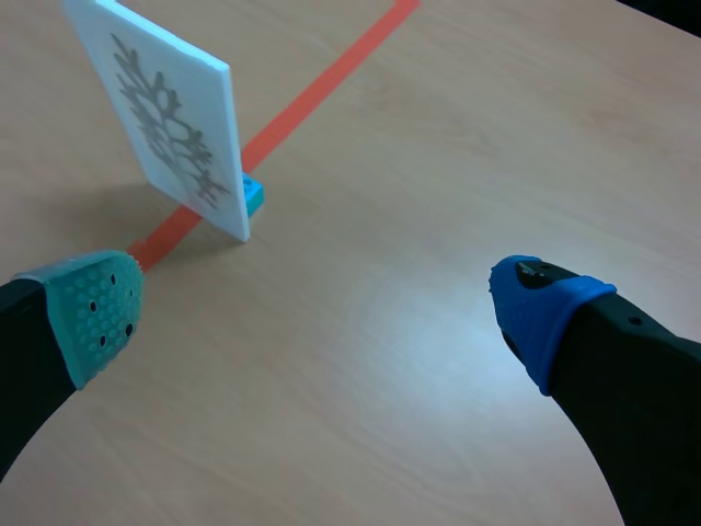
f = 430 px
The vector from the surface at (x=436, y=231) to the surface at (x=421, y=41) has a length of 217 mm.
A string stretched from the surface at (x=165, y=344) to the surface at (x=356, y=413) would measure 130 mm.
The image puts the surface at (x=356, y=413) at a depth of 269 mm.
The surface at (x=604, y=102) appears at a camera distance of 411 mm.
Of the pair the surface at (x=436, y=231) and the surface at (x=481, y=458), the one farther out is the surface at (x=436, y=231).
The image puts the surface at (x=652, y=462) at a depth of 67 mm.
